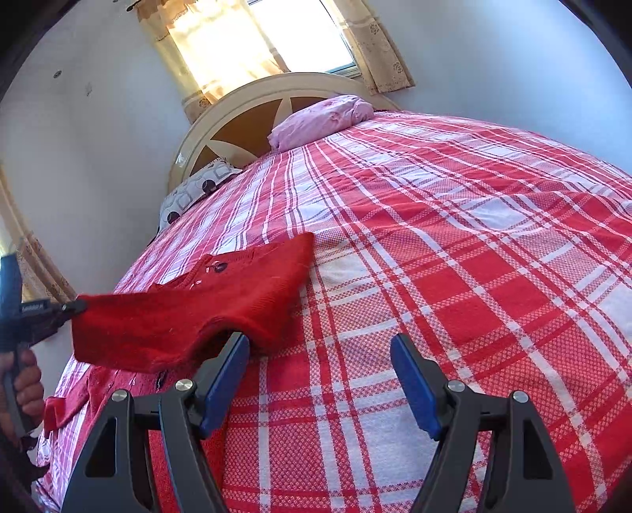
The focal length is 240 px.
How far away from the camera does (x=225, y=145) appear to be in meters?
1.464

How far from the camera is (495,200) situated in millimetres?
200

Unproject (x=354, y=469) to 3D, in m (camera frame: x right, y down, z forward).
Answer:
(0.016, 0.093, 0.085)

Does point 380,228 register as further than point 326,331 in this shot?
Yes

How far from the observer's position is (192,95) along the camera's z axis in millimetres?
1210

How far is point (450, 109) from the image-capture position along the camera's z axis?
4.393ft

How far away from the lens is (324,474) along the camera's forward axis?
8.7 cm

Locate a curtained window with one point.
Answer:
[277, 40]

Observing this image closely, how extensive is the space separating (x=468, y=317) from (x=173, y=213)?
1.458 meters

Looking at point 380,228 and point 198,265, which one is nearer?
point 380,228

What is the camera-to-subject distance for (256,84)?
3.998 feet

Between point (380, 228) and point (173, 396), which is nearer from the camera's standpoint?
point (173, 396)

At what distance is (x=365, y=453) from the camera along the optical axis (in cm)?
9.0

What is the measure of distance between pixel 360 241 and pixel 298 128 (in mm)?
1059

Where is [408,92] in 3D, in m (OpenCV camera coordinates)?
(0.634, -1.275, 1.287)

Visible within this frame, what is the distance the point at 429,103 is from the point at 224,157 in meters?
1.564

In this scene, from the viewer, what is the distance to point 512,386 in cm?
7.9

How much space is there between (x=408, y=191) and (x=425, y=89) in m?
1.699
